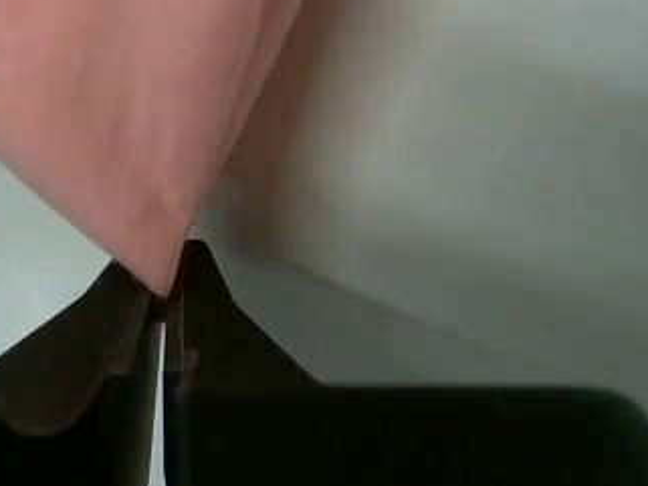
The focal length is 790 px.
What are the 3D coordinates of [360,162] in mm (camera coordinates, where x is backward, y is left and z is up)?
(-131, -6, 13)

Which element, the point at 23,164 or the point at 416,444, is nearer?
the point at 416,444

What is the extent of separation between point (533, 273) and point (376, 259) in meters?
0.026

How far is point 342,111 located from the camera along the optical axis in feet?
0.426

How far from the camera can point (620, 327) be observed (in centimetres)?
11.9

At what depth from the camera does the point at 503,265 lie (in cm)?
12.5

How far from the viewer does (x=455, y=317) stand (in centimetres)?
13.2

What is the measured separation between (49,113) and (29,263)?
2.73 inches

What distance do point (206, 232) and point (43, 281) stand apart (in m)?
0.057

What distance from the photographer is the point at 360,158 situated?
131 mm

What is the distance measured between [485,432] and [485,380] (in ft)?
0.330

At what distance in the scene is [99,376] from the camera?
8.2 centimetres

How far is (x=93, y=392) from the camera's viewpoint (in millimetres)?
76

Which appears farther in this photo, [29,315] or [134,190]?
[29,315]

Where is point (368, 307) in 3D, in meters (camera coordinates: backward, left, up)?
(-0.140, -0.007, -0.011)

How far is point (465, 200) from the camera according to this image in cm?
12.4

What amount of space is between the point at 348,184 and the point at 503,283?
0.029 metres

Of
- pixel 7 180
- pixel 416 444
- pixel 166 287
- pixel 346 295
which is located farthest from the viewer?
pixel 7 180

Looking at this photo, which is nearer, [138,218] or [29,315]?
[138,218]

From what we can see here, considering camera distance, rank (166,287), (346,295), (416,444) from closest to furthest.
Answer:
(416,444) → (166,287) → (346,295)

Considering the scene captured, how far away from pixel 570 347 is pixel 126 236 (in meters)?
0.069

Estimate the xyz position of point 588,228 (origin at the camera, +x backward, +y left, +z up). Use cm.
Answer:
(-11.6, -3.6, 0.2)

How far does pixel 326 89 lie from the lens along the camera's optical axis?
13.0 centimetres
